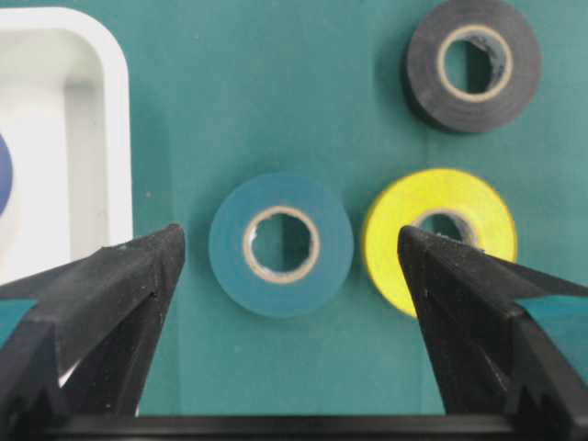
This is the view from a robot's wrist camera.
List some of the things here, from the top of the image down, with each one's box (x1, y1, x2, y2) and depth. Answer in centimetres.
black tape roll: [406, 0, 542, 132], 30.0 cm
white plastic tray: [0, 7, 132, 284], 31.5 cm
yellow tape roll: [363, 169, 517, 317], 29.8 cm
blue tape roll: [209, 173, 353, 318], 29.6 cm

